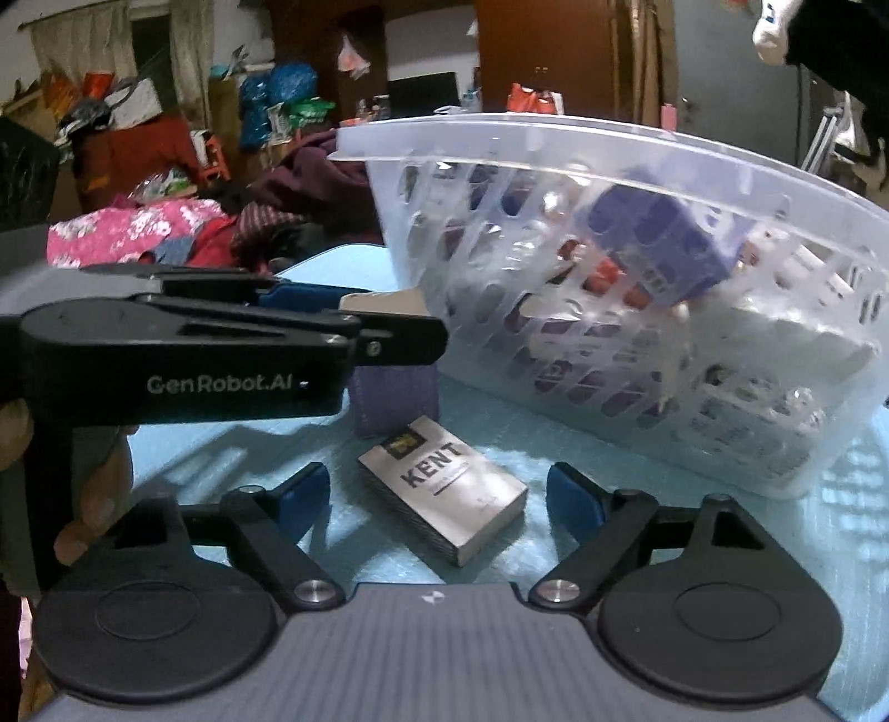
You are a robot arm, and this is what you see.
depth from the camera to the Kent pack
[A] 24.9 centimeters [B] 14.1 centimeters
[B] 14.1 centimeters
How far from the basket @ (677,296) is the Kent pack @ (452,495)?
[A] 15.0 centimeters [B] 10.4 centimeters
[B] 10.4 centimeters
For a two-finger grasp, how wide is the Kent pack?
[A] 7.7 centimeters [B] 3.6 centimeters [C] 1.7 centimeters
[B] 3.6 centimeters
